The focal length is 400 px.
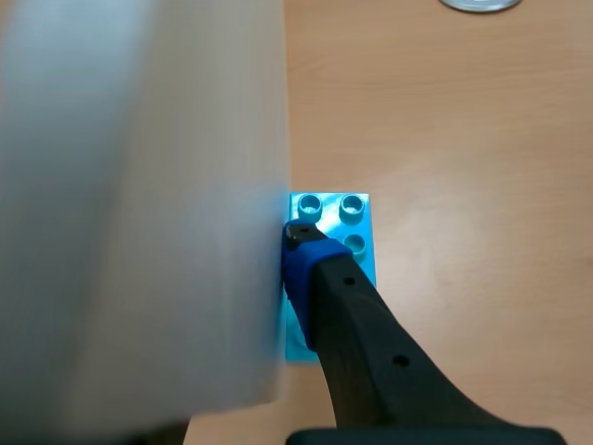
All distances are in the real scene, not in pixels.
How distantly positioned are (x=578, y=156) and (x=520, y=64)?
9.8 cm

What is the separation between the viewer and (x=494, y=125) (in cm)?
28.9

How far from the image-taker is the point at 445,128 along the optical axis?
0.291 metres

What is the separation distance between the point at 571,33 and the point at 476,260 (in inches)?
9.64

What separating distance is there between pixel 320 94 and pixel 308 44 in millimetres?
64

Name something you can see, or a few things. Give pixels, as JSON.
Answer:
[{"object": "light blue studded brick", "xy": [331, 218]}]

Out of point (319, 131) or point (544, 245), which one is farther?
point (319, 131)

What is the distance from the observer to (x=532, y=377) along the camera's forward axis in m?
0.201

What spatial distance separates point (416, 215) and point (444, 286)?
0.050m

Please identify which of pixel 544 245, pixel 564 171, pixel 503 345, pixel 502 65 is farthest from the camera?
pixel 502 65

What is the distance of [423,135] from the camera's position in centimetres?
28.9

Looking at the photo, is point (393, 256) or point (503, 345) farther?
point (393, 256)

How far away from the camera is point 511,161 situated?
0.889 feet

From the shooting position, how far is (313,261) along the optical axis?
8.6cm

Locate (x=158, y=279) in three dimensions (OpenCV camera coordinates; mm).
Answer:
(-27, 11, 80)

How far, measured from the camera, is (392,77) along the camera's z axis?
322 mm

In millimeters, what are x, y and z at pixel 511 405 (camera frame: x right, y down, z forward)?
(109, 93, 196)

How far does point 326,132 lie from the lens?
29.8 cm
